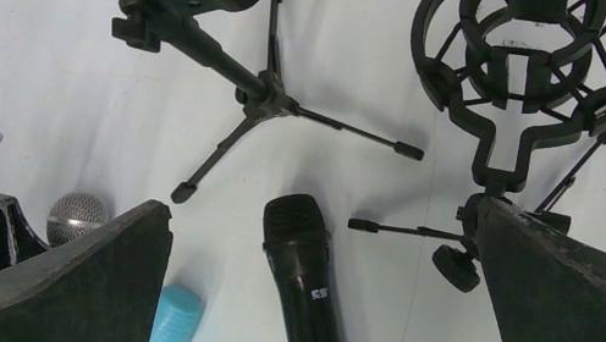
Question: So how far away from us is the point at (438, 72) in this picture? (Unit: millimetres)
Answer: 206

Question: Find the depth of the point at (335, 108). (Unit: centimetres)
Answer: 42.4

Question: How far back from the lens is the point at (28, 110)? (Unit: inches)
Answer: 22.5

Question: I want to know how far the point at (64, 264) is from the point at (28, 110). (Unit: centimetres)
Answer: 54.1

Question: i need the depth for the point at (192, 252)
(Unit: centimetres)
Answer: 45.0

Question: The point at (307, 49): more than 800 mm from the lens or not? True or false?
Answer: false

